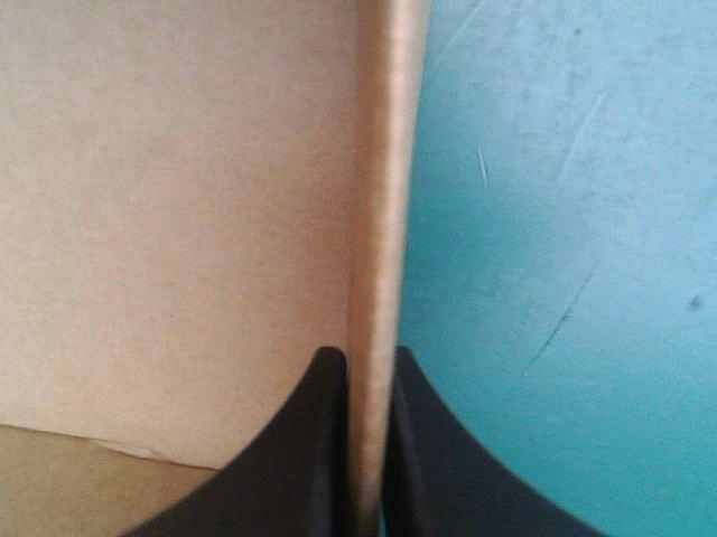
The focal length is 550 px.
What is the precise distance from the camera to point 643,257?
6.46 inches

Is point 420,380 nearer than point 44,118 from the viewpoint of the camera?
Yes

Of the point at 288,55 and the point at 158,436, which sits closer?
the point at 288,55

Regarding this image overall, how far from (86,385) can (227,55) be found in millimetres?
123

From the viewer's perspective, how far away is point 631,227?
0.532 ft

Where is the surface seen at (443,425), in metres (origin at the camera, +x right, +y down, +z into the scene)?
(0.014, 0.029, 0.088)

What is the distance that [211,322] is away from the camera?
0.182 meters

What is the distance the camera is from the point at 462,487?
7.1 centimetres

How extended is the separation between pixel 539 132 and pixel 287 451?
117 mm

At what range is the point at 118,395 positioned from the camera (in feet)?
0.635

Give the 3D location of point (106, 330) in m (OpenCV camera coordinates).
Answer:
(-0.084, 0.030, 0.187)

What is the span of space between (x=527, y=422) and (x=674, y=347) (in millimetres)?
51

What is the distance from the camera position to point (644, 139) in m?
0.155

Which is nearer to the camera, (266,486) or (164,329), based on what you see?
(266,486)

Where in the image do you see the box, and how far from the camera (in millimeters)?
[169,203], 172 millimeters

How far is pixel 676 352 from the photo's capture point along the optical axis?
17.1cm

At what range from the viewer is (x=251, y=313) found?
18.0 centimetres

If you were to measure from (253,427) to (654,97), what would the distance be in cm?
16.1
